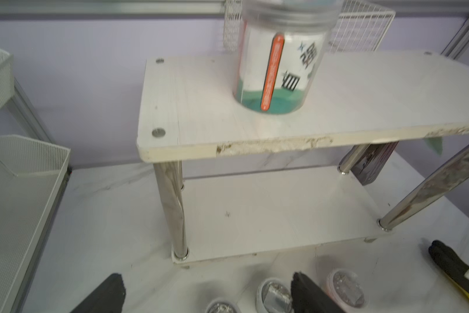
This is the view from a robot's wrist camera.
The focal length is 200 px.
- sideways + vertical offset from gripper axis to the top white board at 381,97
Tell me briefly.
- Go 20.9 centimetres to the right and 5.7 centimetres up.
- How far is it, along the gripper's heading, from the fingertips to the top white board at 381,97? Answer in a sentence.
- In the pointing direction, the distance still to close between the jaws and the top white board at 381,97 is 19.1 centimetres.
